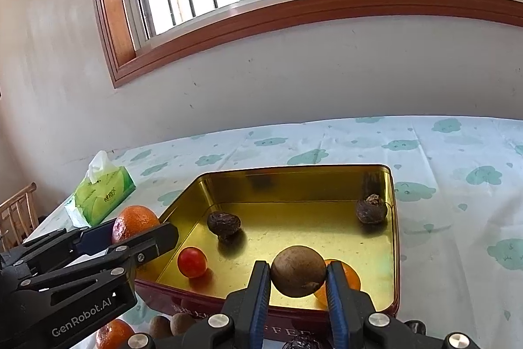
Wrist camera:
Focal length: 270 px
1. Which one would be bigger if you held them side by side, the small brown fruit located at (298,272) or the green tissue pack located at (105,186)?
green tissue pack
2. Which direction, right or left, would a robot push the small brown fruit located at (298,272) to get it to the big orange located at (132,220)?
left
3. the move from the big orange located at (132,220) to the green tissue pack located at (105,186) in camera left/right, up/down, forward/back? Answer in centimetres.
24.1 left, 3.9 up and 24.7 forward
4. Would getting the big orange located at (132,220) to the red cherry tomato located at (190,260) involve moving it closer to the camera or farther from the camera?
farther
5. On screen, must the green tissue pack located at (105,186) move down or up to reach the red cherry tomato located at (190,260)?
down
